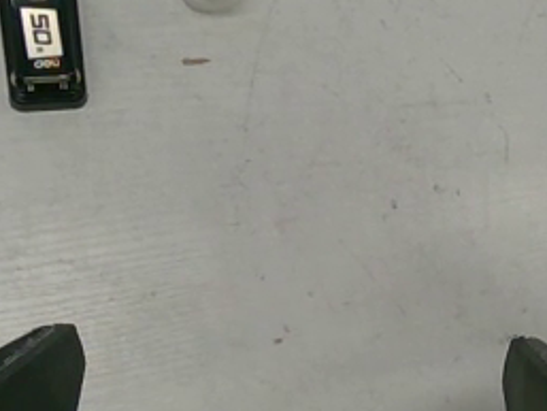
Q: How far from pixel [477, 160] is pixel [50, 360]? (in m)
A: around 0.306 meters
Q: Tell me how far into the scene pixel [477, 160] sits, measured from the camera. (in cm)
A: around 40.7 centimeters
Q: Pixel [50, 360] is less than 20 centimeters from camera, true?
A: yes
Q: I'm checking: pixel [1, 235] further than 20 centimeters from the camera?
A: yes
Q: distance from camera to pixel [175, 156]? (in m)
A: around 0.374 meters
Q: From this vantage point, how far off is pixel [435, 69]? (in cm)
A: around 41.3 centimeters
